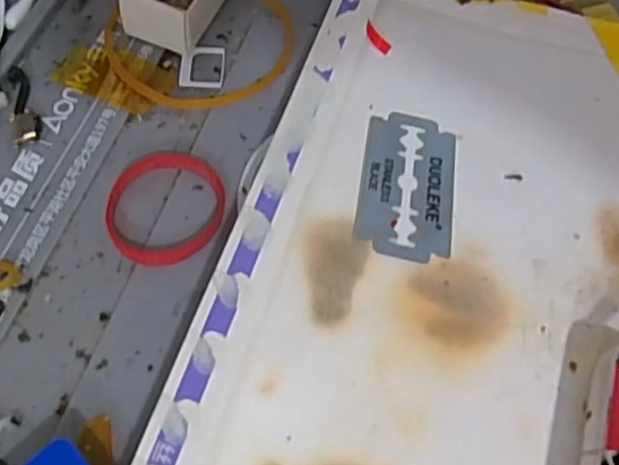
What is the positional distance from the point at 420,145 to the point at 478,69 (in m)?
0.034

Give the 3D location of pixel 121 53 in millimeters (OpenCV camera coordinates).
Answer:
(-54, -51, 188)

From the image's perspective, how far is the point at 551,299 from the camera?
15.4cm

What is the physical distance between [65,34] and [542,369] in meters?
0.154

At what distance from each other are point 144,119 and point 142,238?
37mm

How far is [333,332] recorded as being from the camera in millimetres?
143

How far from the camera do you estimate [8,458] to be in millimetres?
132

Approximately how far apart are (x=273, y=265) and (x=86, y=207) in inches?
2.02

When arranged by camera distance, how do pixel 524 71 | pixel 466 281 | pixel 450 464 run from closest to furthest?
pixel 450 464 < pixel 466 281 < pixel 524 71

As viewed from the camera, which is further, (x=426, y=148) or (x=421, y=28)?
(x=421, y=28)

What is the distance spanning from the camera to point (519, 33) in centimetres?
19.6

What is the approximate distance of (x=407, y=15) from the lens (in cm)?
19.5

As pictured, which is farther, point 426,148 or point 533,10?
point 533,10

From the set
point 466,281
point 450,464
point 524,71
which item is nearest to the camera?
point 450,464

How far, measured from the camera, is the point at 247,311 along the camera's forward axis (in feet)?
0.463

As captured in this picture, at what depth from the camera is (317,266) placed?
0.150 meters

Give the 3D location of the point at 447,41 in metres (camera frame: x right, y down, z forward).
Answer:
(0.039, -0.054, 0.193)

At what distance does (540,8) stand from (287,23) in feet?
0.240

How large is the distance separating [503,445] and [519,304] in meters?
0.031

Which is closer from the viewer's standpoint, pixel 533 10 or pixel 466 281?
pixel 466 281

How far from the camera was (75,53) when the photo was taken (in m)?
0.186

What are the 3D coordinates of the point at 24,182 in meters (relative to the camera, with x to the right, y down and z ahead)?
(-0.072, -0.012, 0.163)

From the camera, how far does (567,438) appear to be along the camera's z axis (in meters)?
0.139
